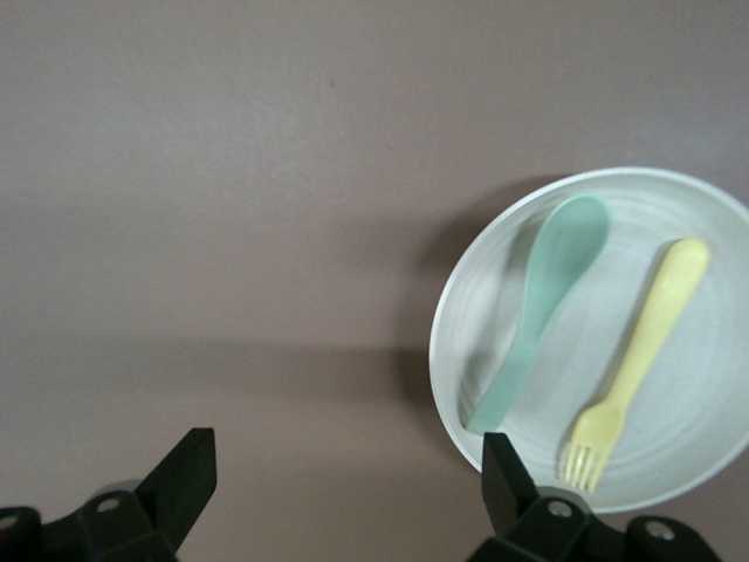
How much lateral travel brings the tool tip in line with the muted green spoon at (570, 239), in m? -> right by 0.116 meters
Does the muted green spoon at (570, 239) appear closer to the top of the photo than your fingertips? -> yes
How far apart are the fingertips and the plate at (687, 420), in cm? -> ~23.7 centimeters
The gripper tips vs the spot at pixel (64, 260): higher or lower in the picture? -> lower
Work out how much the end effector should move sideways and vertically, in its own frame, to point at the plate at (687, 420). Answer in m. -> right by 0.205 meters, down by 0.033 meters
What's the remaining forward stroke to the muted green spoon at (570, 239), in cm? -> ~9.2 centimeters
